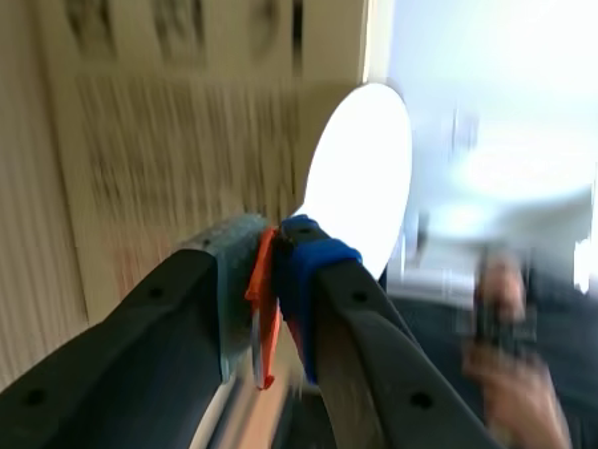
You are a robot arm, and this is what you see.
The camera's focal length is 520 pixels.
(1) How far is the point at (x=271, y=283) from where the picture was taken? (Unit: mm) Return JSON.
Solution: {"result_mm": 115}
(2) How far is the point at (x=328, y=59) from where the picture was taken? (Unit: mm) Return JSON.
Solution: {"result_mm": 144}
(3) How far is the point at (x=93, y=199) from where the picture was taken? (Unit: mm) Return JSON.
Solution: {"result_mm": 186}
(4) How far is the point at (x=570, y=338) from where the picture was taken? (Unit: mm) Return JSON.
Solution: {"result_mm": 920}
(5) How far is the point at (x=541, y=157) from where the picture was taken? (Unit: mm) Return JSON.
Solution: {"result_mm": 2602}
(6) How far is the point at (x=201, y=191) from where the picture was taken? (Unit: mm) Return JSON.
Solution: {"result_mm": 173}
